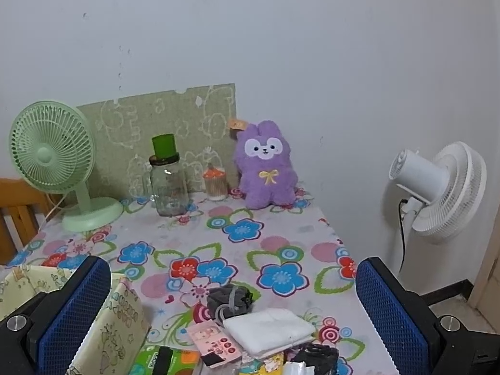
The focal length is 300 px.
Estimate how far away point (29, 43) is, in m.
0.662
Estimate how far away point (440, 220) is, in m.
0.600
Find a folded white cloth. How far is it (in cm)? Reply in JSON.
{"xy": [267, 330], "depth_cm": 29.5}
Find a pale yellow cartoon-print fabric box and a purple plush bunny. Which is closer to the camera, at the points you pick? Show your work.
Pale yellow cartoon-print fabric box: pixel (90, 346), depth ≈ 22.4 cm
Purple plush bunny: pixel (267, 164), depth ≈ 68.3 cm
Depths: 22.4 < 68.3
Answer: pale yellow cartoon-print fabric box
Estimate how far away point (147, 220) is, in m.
0.682
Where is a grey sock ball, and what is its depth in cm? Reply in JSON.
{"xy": [229, 300], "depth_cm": 36.6}
